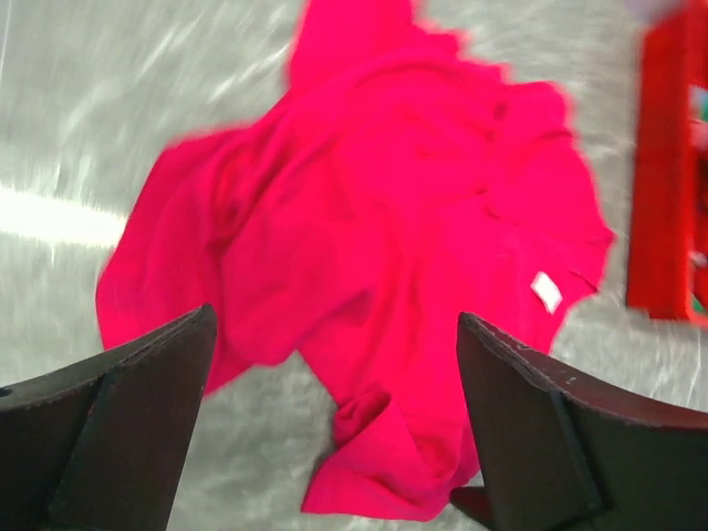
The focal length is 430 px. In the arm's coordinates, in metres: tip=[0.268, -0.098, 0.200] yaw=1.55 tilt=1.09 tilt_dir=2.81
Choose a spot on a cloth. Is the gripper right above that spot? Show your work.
Cloth: at (404, 194)
Going straight down, the gripper lands at: (213, 318)
Gap right in the image ≈ 0.160 m
Gap up in the image ≈ 0.113 m
Image right, in the arm's axes = (cos(yaw), sin(yaw)) = (cos(1.55), sin(1.55)) = (0.021, 1.000)
Image up, in the arm's axes = (-sin(yaw), cos(yaw)) = (-1.000, 0.021)
Move = gap right × image right + gap up × image up = 0.160 × (0.021, 1.000) + 0.113 × (-1.000, 0.021) = (-0.110, 0.162) m
Target = tip + move = (0.268, -0.098) + (-0.110, 0.162) = (0.158, 0.064) m
Distance to move = √((-0.110)² + 0.162²) = 0.196 m
Lined up (within 0.02 m)? 0.196 ≥ 0.02, so no
